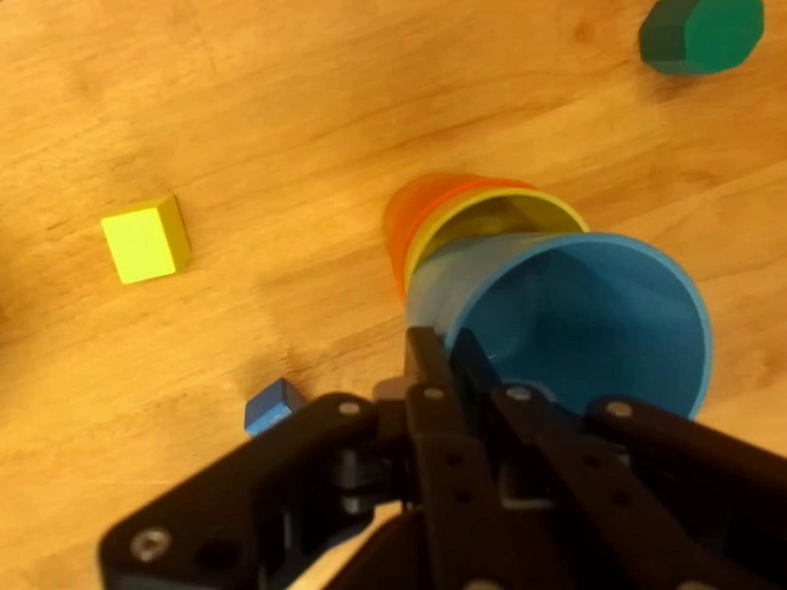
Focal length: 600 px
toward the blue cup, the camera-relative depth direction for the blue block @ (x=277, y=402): closer
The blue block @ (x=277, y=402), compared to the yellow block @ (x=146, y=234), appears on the right side in the image.
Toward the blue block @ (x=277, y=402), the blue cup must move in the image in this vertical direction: down.
